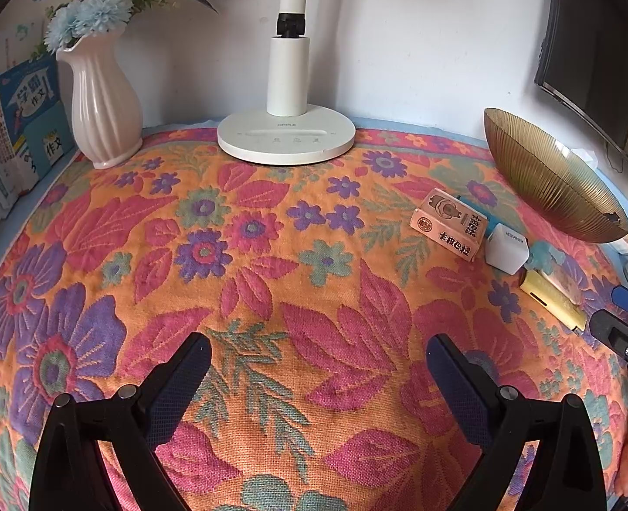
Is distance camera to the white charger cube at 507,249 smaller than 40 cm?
yes

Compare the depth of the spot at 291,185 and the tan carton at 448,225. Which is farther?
The spot at 291,185 sits farther back.

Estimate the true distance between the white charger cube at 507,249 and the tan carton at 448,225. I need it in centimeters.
5.0 cm

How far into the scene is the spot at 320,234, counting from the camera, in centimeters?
I'd say 18.3 cm.

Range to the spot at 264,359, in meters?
0.123 m.

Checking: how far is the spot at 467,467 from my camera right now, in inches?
I'd estimate 3.3 in.

